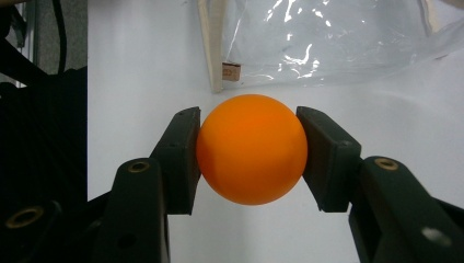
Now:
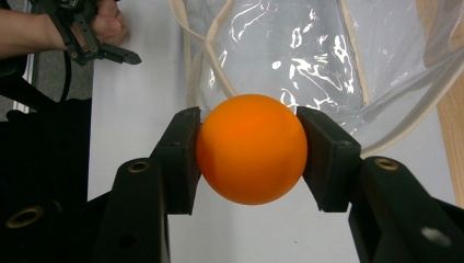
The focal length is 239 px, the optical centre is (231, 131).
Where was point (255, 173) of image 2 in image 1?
moved
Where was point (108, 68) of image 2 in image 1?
[106, 14]
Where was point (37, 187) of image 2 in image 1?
[35, 167]
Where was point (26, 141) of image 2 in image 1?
[20, 116]
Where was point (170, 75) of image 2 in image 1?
[180, 18]
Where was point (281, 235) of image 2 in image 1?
hidden
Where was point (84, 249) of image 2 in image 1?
on the gripper
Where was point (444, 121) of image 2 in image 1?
out of view
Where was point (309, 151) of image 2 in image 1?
on the gripper
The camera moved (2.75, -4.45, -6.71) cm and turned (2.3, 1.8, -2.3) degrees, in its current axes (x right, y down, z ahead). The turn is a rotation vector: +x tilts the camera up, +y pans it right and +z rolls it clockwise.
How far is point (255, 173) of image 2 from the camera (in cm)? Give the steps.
Match in image 1: it moved, so can't triangulate
Depth by eye ≈ 8.6 cm
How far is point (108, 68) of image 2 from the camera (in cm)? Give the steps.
Match in image 1: (106, 14)
Lens distortion: small
With the camera's turn undone = (106, 14) rotated by (-2.3, -1.8, 2.3) degrees = (103, 19)
Disparity in y = 19 − 68 = -49 px
Pixels from centre = 19 − 131 = -112 px
Depth = (focal length × move down − pixels from centre × move ahead) ÷ disparity = (239 × (-4.45) − (-112) × (-6.71)) ÷ (-49) = (-1063.55 − 751.52) ÷ (-49) = -1815.07 ÷ (-49) = 37.0 cm
